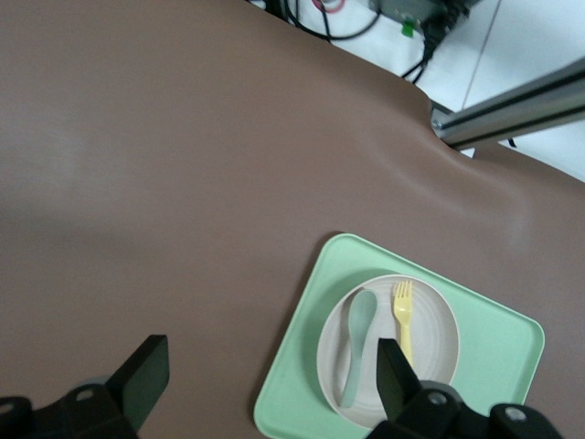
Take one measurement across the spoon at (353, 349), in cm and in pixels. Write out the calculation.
True span: about 14.7 cm
Edge pixels: (340, 406), (367, 290)
Apparent span = sqrt((367 - 340)^2 + (406 - 290)^2) = 119 px
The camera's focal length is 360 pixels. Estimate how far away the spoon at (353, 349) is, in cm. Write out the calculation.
Distance from the camera = focal length * true span / apparent span = 360 * 14.7 / 119 = 44.5 cm
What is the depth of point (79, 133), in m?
0.380
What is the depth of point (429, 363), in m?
0.474
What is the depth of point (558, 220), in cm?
53.2
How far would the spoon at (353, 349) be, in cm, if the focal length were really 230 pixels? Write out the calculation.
Distance from the camera = focal length * true span / apparent span = 230 * 14.7 / 119 = 28.4 cm
